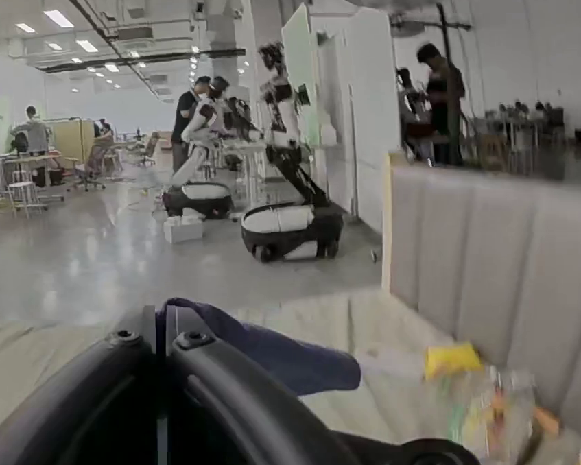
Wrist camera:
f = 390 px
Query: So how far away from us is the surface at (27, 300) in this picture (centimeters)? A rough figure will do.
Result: Close to 205 centimeters.
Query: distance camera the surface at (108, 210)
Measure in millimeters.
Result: About 4672 millimeters.
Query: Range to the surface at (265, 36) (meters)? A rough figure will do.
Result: Its depth is about 5.44 meters.
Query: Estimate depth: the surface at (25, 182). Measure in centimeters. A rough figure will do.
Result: That's 436 centimeters.
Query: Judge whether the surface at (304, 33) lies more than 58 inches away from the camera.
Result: Yes.
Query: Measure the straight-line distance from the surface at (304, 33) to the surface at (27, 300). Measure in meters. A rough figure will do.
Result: Estimated: 3.42 meters.
